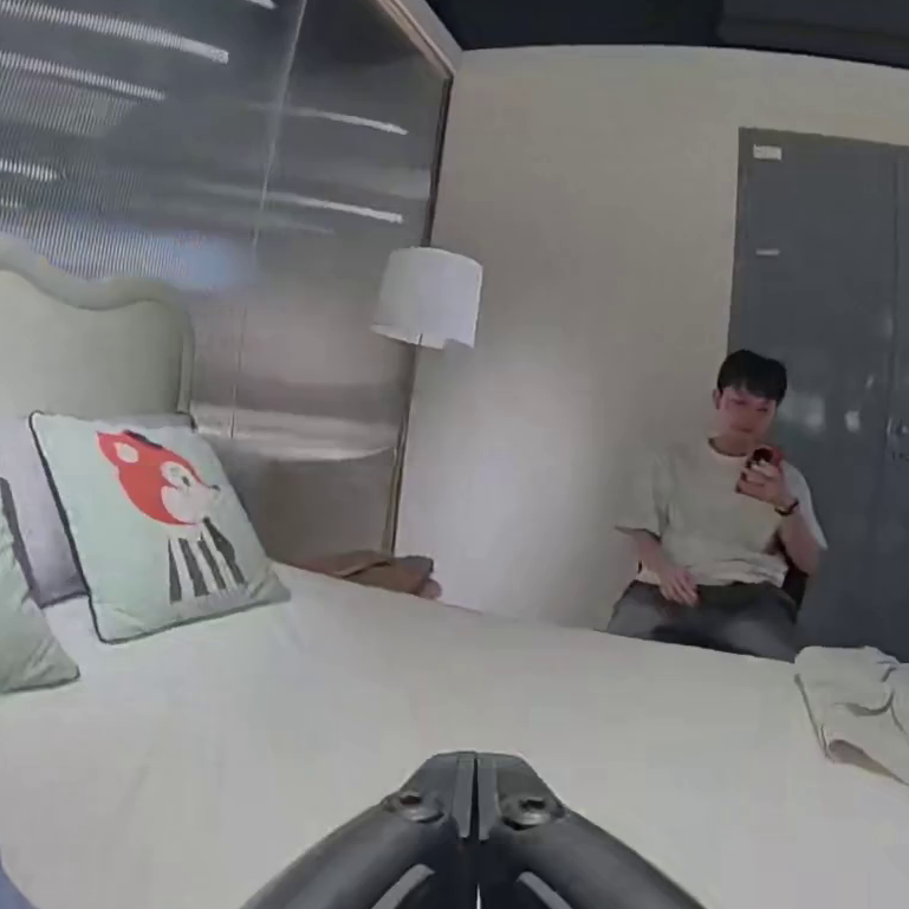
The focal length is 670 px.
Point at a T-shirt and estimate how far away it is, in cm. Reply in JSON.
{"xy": [719, 532], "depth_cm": 169.1}
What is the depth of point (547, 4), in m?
2.859
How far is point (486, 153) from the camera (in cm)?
296.8
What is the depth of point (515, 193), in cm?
292.6
